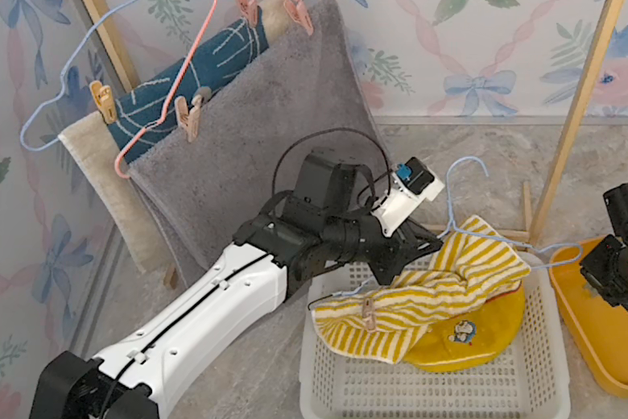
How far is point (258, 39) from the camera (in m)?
0.840
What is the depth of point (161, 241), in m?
0.759
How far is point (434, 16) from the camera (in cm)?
108.9
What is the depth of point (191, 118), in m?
0.678
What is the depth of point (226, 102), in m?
0.733
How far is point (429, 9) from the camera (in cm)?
107.5
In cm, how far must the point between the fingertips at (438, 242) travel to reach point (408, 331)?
15.6
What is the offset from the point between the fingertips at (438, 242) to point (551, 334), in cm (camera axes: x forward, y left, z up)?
4.9, -16.2, -13.3
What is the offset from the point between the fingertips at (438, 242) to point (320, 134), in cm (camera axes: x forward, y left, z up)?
-13.6, 13.8, 13.2
